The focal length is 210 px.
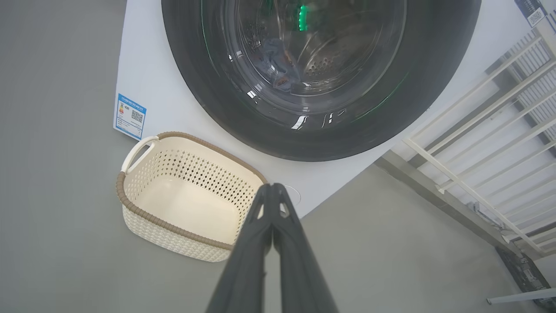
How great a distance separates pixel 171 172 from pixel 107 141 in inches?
6.79

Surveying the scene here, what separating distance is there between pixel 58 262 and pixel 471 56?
769 millimetres

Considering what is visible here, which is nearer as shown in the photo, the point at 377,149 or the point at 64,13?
the point at 377,149

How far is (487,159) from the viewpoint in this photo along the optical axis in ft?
4.39

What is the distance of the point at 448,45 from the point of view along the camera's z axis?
29.8 centimetres

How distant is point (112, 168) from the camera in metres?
0.47

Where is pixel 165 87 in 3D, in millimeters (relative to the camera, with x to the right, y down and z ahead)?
(-234, -136, 430)

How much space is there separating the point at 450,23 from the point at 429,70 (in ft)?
0.22

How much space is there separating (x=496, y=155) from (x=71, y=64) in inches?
85.79

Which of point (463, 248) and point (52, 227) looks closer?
point (52, 227)

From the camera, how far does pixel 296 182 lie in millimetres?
558

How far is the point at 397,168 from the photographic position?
144.5cm

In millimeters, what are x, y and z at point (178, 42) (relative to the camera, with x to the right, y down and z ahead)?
(-168, -186, 347)

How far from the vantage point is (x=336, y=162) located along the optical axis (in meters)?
0.50

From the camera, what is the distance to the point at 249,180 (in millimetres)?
537

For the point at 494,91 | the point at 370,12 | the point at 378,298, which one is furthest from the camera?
the point at 494,91

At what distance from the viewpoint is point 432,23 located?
29.3cm

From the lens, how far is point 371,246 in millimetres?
808

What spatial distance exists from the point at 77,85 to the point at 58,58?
11.5 centimetres

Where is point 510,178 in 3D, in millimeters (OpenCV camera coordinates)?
(1619, 175, 1378)

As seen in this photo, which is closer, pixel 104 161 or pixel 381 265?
pixel 104 161

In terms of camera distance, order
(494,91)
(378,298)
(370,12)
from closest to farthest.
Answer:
(370,12), (378,298), (494,91)

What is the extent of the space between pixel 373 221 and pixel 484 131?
3.310ft
